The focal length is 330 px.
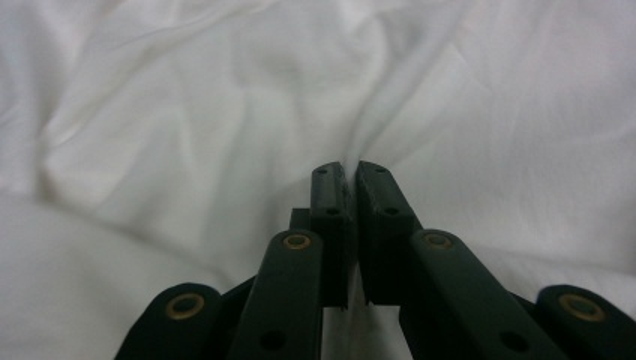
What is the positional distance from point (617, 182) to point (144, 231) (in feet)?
0.616

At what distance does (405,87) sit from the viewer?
0.507ft

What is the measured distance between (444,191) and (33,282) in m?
0.167

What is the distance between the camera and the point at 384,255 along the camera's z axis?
0.080 meters

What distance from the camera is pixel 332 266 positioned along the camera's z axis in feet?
0.270

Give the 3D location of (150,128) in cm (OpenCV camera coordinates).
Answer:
(-8.4, -2.6, 16.3)

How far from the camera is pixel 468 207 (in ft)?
0.420

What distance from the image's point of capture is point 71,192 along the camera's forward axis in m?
0.153

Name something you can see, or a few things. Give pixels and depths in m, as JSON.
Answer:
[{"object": "skirt", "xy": [186, 135], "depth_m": 0.160}]

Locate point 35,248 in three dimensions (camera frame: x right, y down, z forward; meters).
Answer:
(-0.119, 0.029, 0.136)

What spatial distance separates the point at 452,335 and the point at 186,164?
0.133m

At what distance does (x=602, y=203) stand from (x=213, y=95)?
0.173 m

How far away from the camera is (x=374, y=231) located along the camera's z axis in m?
0.079

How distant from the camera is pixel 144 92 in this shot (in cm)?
17.0

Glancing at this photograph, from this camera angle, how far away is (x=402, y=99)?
5.97 inches

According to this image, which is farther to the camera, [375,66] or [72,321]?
[375,66]
